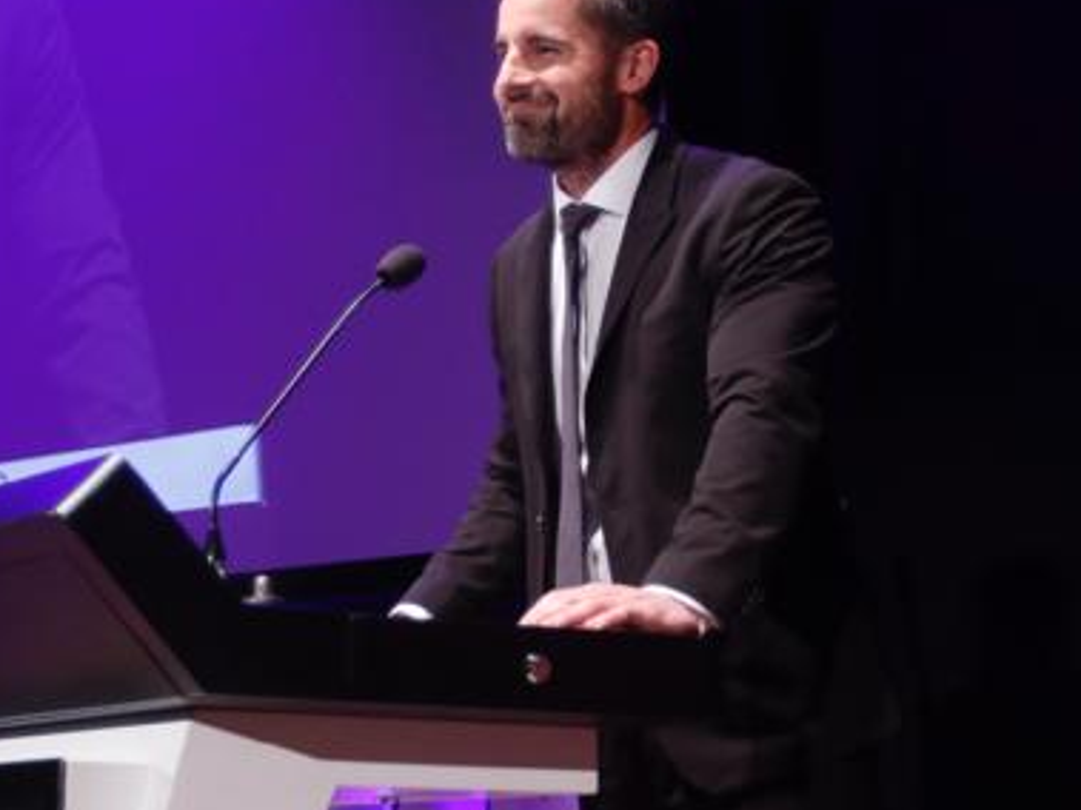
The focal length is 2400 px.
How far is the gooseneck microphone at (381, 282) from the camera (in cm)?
225.4
